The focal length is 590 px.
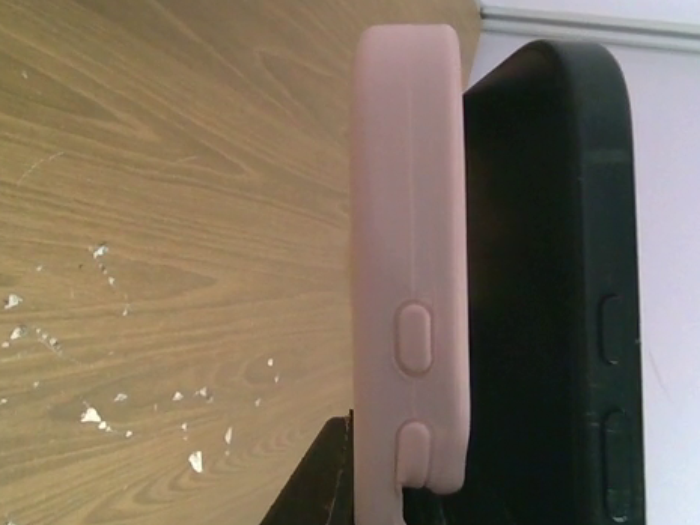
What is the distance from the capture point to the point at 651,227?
0.728m

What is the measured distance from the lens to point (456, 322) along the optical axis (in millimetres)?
60

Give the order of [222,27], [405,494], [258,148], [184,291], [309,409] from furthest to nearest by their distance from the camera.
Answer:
[309,409]
[258,148]
[184,291]
[222,27]
[405,494]

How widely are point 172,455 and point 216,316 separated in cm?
8.9

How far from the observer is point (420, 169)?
6.1 centimetres

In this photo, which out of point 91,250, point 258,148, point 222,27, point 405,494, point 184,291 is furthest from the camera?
point 258,148

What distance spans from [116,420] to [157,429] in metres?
0.037

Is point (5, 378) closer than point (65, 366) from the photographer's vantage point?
Yes

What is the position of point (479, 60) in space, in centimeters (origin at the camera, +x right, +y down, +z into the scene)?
(18.4, -28.7, 82.0)

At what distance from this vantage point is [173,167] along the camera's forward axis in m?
0.314

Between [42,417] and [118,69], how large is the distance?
0.162 metres

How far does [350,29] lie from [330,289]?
8.66 inches

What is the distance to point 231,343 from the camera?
0.406 meters

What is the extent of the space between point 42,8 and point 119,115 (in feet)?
0.185

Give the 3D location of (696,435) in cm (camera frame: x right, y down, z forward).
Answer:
(42.1, 21.1, 69.8)

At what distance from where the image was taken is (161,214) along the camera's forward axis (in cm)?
31.5

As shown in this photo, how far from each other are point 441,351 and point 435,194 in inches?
0.63

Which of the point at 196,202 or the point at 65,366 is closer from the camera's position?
the point at 65,366

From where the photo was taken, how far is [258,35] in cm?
35.0

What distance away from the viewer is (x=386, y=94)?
62 mm

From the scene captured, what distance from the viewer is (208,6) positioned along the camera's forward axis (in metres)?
0.307

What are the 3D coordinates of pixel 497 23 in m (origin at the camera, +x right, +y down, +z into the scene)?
(0.207, -0.335, 0.803)

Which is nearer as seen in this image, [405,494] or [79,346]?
[405,494]
